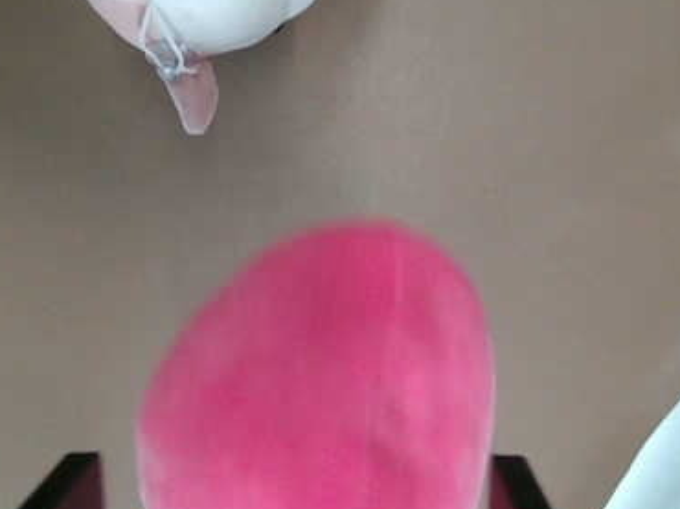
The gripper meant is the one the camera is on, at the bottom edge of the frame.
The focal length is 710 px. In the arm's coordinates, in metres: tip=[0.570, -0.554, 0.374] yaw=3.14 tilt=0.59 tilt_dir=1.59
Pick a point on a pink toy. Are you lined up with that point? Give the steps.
Pink toy: at (313, 425)
Spot straight below the gripper: (296, 504)
Offset right in the picture ≈ 0.004 m
Offset up in the picture ≈ 0.000 m
Picture right, in the arm's axes = (cos(yaw), sin(yaw)) = (cos(3.14), sin(3.14)) = (-1.000, 0.002)
Picture up, in the arm's axes = (-sin(yaw), cos(yaw)) = (-0.002, -1.000)
Move = offset right × picture right + offset up × picture up = 0.004 × (-1.000, 0.002) + 0.000 × (-0.002, -1.000) = (-0.004, 0.000) m
New position = tip + move = (0.570, -0.554) + (-0.004, 0.000) = (0.566, -0.554) m
Distance to move = √((-0.004)² + 0.000²) = 0.004 m
Lined up (within 0.02 m)? 0.004 < 0.02, so yes
